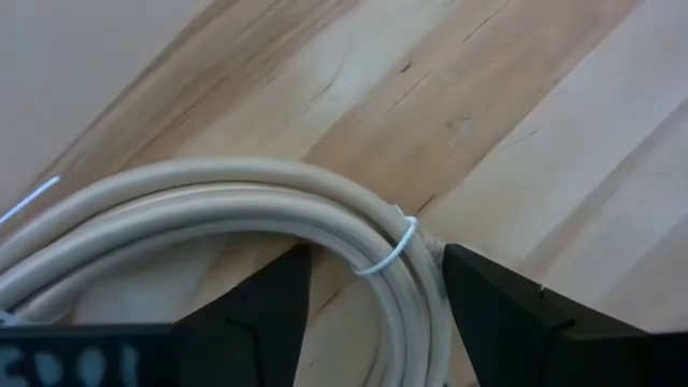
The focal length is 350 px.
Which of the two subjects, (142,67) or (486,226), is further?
(486,226)

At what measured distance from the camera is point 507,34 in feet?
0.324

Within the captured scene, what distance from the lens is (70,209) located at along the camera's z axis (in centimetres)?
7.7

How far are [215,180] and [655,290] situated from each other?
7.01 inches

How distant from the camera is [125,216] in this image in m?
0.078

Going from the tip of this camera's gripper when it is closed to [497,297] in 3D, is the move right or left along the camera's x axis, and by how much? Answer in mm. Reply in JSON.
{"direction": "right", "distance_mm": 22}

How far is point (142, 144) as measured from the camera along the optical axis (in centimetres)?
8.6

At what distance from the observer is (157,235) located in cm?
8.1

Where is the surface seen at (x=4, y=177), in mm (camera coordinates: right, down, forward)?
(-81, -5, 81)

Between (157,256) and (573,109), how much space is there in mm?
133

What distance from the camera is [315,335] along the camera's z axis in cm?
11.3

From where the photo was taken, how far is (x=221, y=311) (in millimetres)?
65

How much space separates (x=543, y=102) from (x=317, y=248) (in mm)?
83

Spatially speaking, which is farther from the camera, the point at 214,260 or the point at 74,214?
the point at 214,260

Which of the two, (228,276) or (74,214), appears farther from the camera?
(228,276)

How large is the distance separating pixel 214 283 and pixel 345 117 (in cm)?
6.0

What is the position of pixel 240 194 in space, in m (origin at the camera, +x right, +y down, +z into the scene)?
(-0.025, -0.001, 0.082)

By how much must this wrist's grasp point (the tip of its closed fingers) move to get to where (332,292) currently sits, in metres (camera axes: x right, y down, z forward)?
(-0.015, 0.011, 0.000)

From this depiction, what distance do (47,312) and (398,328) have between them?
0.091 metres

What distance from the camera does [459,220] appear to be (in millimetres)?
113

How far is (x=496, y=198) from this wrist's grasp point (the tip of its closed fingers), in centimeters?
4.3

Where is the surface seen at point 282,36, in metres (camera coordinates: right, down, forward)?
(-0.016, -0.040, 0.086)

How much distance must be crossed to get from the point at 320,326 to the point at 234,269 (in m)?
0.034

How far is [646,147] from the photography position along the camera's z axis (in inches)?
4.81

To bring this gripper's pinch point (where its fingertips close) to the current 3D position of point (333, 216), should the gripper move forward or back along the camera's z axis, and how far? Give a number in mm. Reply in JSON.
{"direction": "back", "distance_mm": 22}
